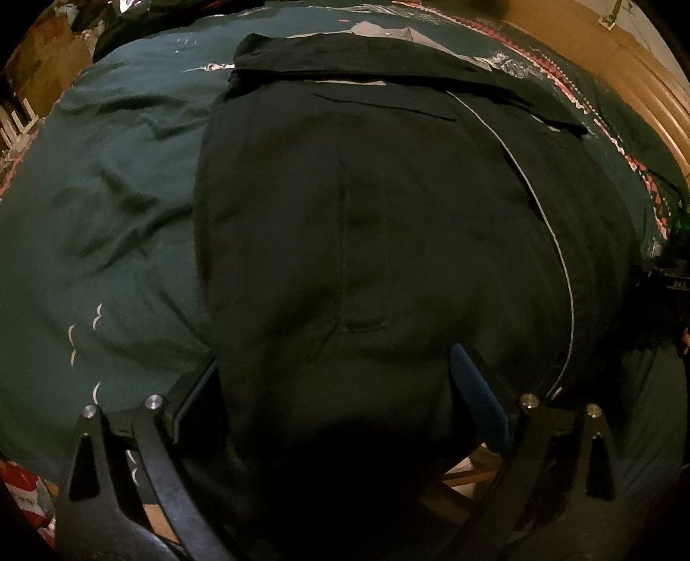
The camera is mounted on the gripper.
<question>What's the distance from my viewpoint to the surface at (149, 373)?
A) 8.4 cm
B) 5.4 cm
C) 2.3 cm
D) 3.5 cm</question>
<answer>A) 8.4 cm</answer>
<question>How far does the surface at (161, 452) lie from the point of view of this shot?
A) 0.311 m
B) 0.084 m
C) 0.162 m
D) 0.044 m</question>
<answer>D) 0.044 m</answer>
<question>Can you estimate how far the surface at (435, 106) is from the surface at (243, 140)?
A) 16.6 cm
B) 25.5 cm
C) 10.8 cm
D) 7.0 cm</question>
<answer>A) 16.6 cm</answer>
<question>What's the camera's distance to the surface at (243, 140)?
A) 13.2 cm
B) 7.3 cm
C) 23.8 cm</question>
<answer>A) 13.2 cm</answer>
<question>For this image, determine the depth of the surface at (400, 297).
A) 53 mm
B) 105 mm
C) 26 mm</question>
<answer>B) 105 mm</answer>
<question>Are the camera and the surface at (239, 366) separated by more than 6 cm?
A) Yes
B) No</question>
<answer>A) Yes</answer>
